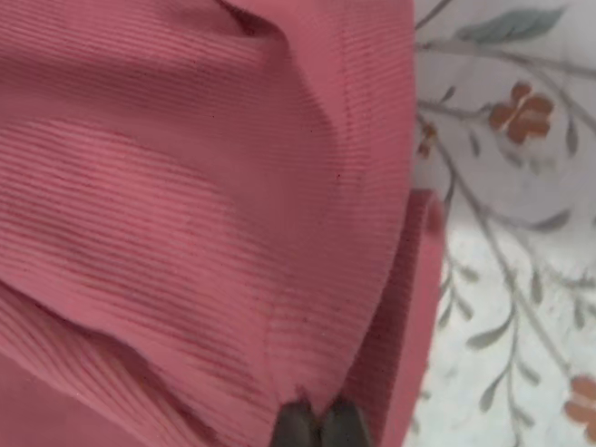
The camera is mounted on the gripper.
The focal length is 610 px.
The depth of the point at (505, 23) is 15.9 centimeters.
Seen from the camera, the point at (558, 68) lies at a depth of 15.9 centimeters.
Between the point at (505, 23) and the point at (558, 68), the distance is 1.8 centimeters.
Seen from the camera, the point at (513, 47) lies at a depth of 16.0 centimeters.
